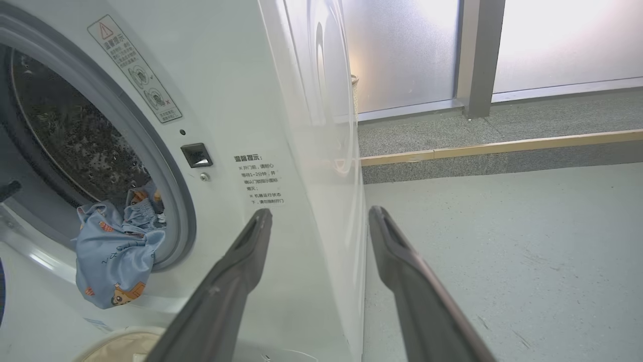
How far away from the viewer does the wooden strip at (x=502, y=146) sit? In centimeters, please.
81.2 centimetres
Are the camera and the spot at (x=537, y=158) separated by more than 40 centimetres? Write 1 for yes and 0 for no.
1
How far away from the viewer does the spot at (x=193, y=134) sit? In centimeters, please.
21.1 centimetres
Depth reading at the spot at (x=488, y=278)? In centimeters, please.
56.8 centimetres
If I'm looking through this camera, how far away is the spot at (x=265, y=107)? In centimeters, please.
16.9 centimetres
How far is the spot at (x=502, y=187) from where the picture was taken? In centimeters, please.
80.9 centimetres
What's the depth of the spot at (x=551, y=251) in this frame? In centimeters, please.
58.8 centimetres
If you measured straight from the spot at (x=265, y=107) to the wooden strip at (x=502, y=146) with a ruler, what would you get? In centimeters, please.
91.5 centimetres
